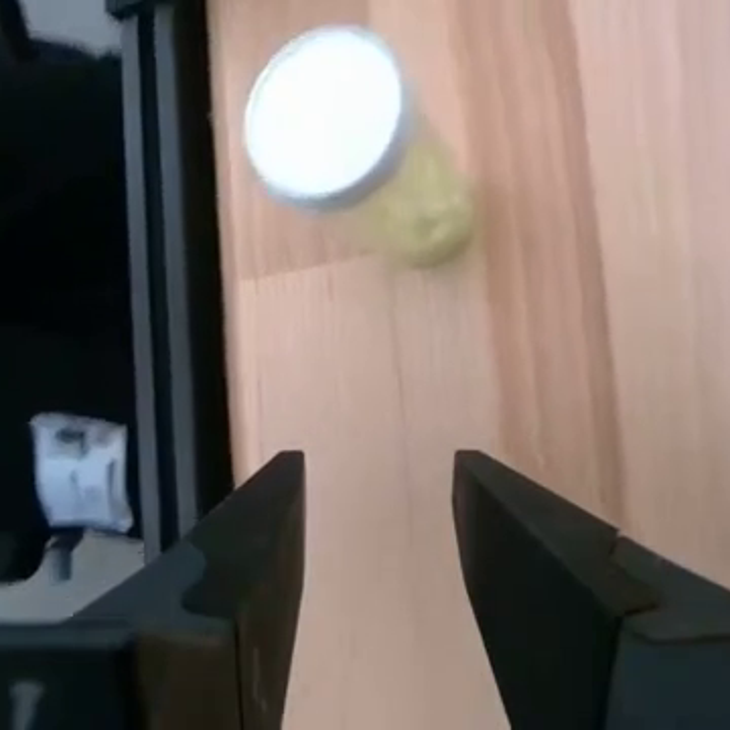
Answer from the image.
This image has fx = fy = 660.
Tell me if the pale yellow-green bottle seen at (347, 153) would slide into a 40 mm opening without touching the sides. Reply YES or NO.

YES

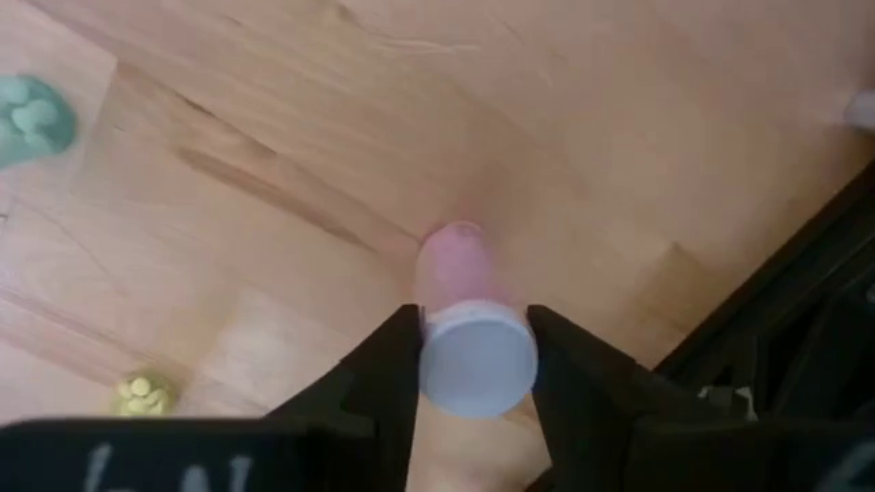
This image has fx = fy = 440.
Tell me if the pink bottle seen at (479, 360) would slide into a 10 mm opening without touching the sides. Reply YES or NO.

NO

